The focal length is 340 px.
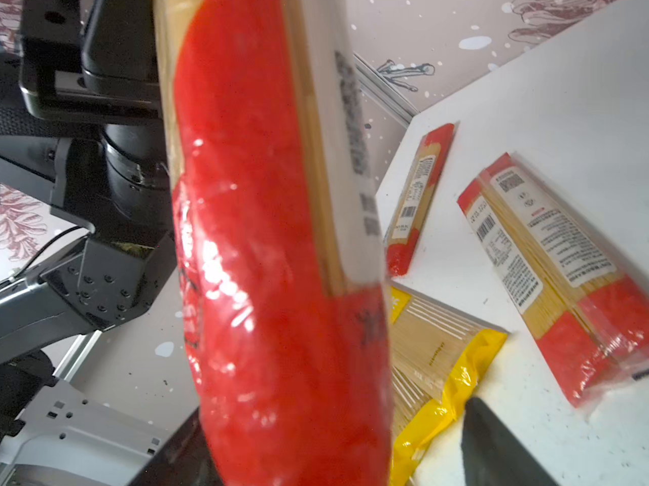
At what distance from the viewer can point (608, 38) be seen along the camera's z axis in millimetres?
394

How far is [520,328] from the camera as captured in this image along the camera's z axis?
32.4 centimetres

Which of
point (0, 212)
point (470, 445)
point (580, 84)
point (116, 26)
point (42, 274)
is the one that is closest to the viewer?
point (470, 445)

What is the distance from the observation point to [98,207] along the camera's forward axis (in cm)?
23.1

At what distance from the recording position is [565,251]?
0.944 feet

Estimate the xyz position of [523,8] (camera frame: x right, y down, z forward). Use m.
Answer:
(0.329, -0.363, 0.522)

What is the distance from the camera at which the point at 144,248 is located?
9.21 inches

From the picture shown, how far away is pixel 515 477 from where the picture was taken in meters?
0.067

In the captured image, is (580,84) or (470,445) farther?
(580,84)

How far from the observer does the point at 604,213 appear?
0.300 m

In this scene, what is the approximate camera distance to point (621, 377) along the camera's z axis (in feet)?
0.759

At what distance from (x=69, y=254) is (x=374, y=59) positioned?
76.1 cm

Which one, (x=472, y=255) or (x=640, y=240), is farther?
(x=472, y=255)

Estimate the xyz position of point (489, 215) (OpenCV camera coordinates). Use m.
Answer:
(0.196, -0.031, 0.393)

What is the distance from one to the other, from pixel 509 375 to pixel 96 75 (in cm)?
35.9

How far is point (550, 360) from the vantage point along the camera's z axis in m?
0.269

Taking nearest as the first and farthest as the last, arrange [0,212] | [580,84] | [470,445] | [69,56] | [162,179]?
[470,445] < [69,56] < [162,179] < [580,84] < [0,212]

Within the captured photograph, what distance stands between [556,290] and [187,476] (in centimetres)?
30.1

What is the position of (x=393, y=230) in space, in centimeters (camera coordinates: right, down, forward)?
(12.0, -2.2, 58.4)

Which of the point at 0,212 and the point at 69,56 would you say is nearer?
the point at 69,56

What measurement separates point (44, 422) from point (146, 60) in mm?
397

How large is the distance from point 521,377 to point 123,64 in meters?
0.351

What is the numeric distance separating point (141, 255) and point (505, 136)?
0.487 metres
